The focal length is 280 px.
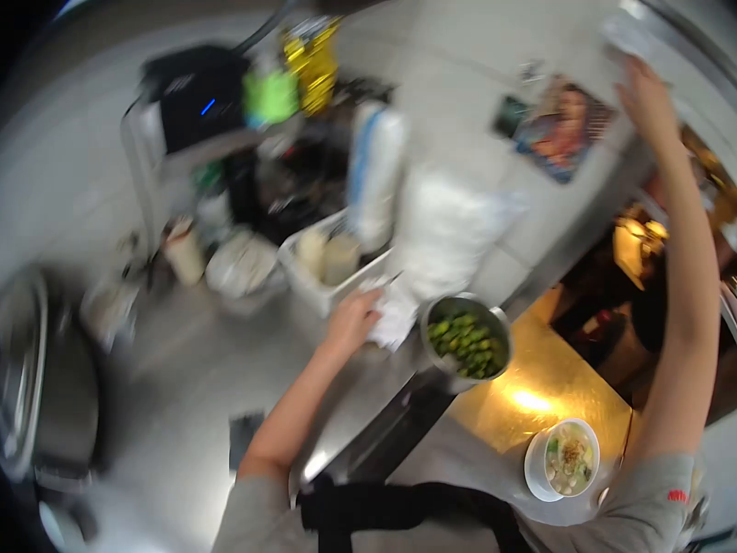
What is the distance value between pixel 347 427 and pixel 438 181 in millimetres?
474

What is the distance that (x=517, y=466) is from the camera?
438 mm

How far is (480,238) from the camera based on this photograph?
483mm

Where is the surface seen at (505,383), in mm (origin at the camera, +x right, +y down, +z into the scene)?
(328, 260, 593)

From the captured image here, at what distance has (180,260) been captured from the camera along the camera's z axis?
0.568 m

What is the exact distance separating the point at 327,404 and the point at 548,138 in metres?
0.642

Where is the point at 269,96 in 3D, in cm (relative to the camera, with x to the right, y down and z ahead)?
(-15.7, -27.3, 34.9)

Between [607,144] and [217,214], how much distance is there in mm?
862

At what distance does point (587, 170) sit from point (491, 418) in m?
0.522

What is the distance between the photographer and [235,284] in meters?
0.567

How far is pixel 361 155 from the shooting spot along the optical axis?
1.642 ft

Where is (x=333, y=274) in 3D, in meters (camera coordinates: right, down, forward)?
(-0.073, -0.004, 0.585)

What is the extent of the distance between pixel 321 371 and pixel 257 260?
349mm

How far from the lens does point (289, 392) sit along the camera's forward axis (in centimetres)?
36.0

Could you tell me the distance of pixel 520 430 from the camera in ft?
1.618

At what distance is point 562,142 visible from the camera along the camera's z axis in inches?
13.65

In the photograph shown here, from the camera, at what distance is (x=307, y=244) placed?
556 millimetres
